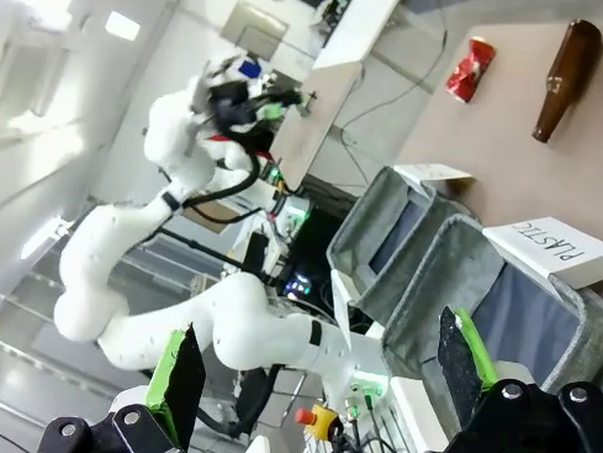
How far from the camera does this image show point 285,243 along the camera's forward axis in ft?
6.681

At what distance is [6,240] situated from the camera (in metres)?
3.438

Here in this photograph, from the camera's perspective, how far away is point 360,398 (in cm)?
91.2

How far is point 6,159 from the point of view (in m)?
2.987

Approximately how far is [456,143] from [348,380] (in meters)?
0.531

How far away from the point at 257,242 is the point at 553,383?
1.861 m

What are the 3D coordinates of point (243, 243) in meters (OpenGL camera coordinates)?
(-0.284, -0.085, -2.198)

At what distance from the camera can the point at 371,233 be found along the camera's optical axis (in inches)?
35.93

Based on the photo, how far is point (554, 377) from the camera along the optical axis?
1.029ft

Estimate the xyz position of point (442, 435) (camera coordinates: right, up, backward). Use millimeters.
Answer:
(156, -231, -447)

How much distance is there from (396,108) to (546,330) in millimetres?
2021

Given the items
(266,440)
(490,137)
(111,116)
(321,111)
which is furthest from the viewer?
(111,116)

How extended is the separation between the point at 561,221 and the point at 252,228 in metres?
1.871

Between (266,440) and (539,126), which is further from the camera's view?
(266,440)

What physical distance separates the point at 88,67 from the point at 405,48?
3045 mm

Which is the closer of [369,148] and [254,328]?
[254,328]

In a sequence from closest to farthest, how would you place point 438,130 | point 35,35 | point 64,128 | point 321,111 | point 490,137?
point 490,137 < point 438,130 < point 321,111 < point 35,35 < point 64,128

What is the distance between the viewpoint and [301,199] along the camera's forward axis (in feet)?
6.659

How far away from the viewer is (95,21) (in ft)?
11.406

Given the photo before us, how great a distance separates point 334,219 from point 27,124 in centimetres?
270.7

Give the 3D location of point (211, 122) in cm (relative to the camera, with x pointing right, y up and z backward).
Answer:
(-18.3, 21.1, -88.9)

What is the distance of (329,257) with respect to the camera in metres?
0.877
